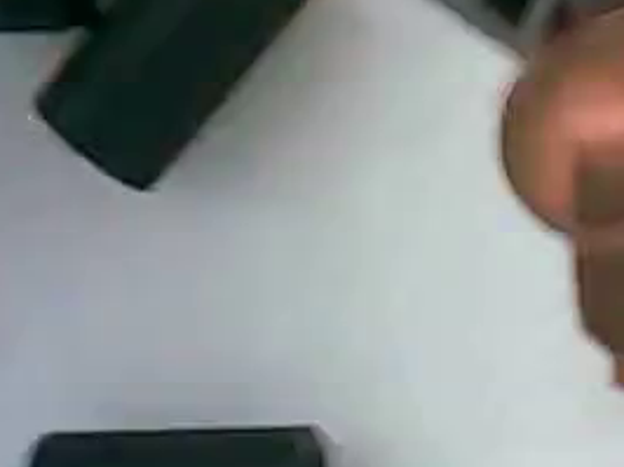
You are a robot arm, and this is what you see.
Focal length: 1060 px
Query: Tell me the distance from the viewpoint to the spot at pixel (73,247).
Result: 283 mm
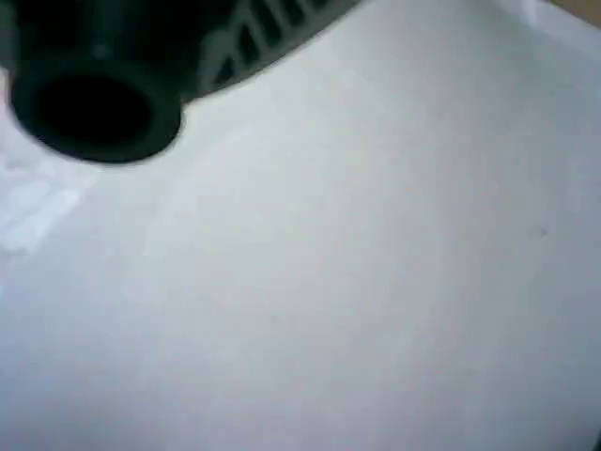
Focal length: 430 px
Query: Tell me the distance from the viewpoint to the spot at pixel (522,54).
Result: 169 mm
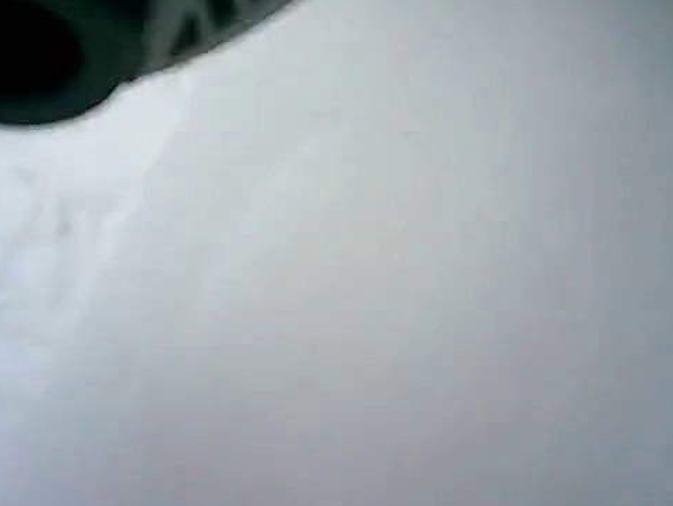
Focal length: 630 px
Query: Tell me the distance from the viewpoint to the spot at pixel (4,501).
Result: 207 mm
